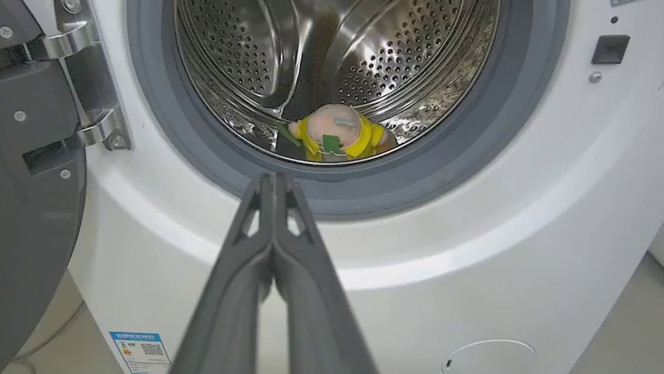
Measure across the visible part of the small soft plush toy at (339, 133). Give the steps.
True span ≈ 14.0 cm
Edge pixels: (290, 133), (390, 133)
Span in pixels = 390 − 290 = 100 px
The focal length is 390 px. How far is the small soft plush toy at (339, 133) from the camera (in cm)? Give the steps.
Depth = focal length × true span ÷ span in pixels = 390 × 14.0 ÷ 100 = 54.6 cm
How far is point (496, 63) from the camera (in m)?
0.336
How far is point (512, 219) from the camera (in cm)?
37.8
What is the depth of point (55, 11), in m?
0.302
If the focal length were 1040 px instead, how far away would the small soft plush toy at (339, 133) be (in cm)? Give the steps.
Depth = focal length × true span ÷ span in pixels = 1040 × 14.0 ÷ 100 = 145.6 cm
